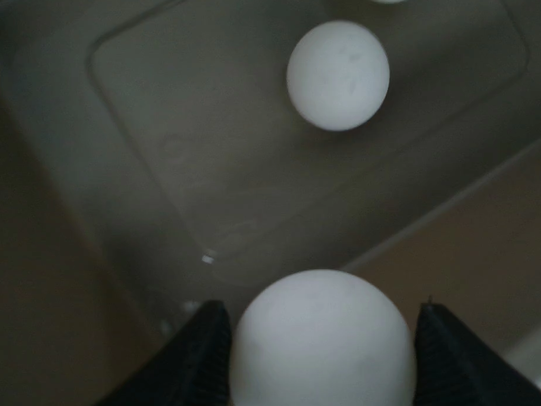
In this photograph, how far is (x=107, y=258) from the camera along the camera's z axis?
0.218 metres

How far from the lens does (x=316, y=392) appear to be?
3.84 inches

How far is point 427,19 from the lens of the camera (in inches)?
9.33

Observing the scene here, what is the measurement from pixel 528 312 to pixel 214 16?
0.543 ft

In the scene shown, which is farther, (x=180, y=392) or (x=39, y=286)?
(x=39, y=286)

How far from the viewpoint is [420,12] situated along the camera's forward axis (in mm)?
236

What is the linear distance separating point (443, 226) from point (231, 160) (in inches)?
3.74

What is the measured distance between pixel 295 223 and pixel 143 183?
0.213 ft

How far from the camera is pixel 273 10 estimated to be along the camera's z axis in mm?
229

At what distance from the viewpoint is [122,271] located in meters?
0.219

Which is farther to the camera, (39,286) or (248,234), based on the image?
(248,234)

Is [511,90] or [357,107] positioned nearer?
[357,107]

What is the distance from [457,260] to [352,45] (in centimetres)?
9.1

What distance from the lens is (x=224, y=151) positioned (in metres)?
0.225

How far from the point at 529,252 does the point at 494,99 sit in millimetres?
89

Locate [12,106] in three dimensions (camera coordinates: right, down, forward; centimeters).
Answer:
(-9.9, -3.7, 21.5)

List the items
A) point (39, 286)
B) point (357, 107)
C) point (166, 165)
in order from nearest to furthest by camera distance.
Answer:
point (39, 286) < point (357, 107) < point (166, 165)

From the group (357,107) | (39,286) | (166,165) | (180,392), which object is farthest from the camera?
(166,165)

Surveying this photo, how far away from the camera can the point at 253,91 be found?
22.7 cm

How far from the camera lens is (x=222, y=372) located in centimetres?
10.8

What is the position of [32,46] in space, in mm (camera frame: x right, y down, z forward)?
(-92, -61, 216)

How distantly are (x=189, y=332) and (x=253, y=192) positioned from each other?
129 millimetres

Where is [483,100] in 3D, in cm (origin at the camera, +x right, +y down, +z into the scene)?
(9.8, -4.7, 23.9)
